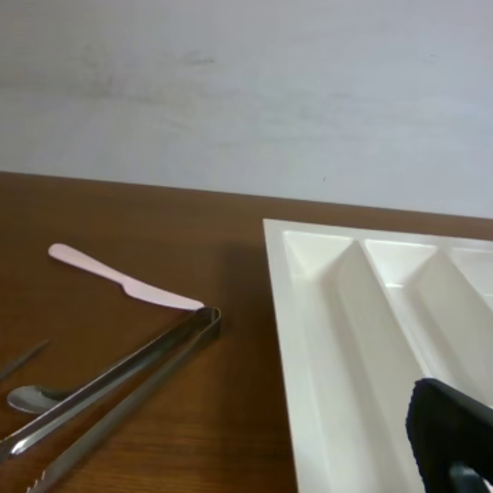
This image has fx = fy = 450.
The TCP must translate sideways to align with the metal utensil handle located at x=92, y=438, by 7 centimetres to the left.
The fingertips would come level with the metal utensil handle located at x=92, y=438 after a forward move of 12 centimetres.
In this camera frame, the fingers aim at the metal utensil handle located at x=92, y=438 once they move down.
